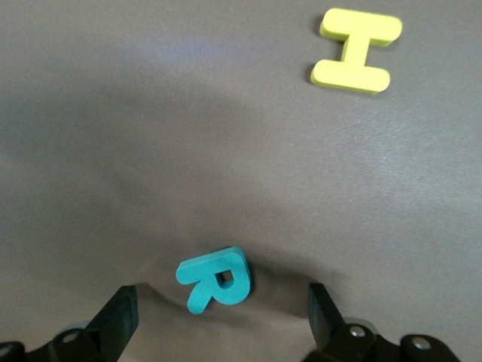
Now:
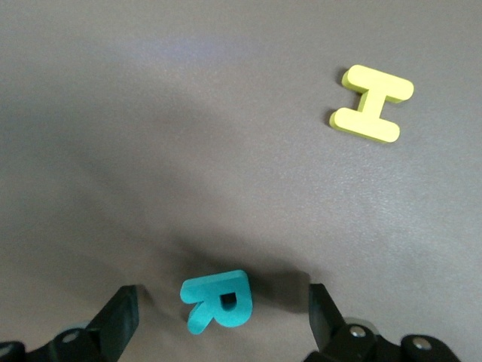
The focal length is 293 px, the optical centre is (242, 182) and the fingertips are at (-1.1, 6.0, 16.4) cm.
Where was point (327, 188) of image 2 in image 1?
[317, 152]
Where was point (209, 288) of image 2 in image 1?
[205, 267]
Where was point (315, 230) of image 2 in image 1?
[309, 198]
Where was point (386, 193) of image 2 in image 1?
[383, 149]
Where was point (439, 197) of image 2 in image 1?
[445, 147]
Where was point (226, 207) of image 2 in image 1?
[217, 185]
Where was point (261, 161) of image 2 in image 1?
[243, 130]
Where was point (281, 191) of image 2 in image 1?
[267, 161]
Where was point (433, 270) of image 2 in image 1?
[444, 229]
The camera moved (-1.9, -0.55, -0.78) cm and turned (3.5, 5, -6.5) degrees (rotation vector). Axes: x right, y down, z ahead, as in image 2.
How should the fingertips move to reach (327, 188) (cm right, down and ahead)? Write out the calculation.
In image 1: (317, 152)
Lens distortion: small
With the camera's turn undone = (317, 152) rotated by (-3.5, -5, 6.5) degrees = (292, 177)
Disparity in x = 292 - 327 = -35 px
Pixels from centre = 292 - 242 = 50 px
Depth = (focal length * move right - pixels from centre * move ahead) / disparity = (293 * (-1.9) - 50 * (-0.78)) / (-35) = (-556.7 - (-39)) / (-35) = -517.7 / (-35) = 14.8 cm
Right of the camera = (x - centre x) * depth / focal length = (327 - 242) * 14.8 / 293 = 4.3 cm
Down from the camera = (y - centre y) * depth / focal length = (188 - 182) * 14.8 / 293 = 0.3 cm
From the fingertips = (right, down, depth) - fingertips = (4.3, 0.3, 14.8) - (-1.1, 6.0, 16.4) = (5.4, -5.7, -1.6) cm
Between the fingers? no
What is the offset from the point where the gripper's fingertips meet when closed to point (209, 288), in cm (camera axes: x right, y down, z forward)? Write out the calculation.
In image 1: (205, 267)
Lens distortion: small
With the camera's turn undone = (205, 267) rotated by (-3.5, -5, 6.5) degrees = (167, 282)
Disparity in x = 167 - 209 = -42 px
Pixels from centre = 167 - 242 = -75 px
Depth = (focal length * move right - pixels from centre * move ahead) / disparity = (293 * (-1.9) - (-75) * (-0.78)) / (-42) = (-556.7 - 58.5) / (-42) = -615.2 / (-42) = 14.6 cm
Right of the camera = (x - centre x) * depth / focal length = (209 - 242) * 14.6 / 293 = -1.6 cm
Down from the camera = (y - centre y) * depth / focal length = (288 - 182) * 14.6 / 293 = 5.3 cm
From the fingertips = (right, down, depth) - fingertips = (-1.6, 5.3, 14.6) - (-1.1, 6.0, 16.4) = (-0.5, -0.7, -1.8) cm
Between the fingers? yes
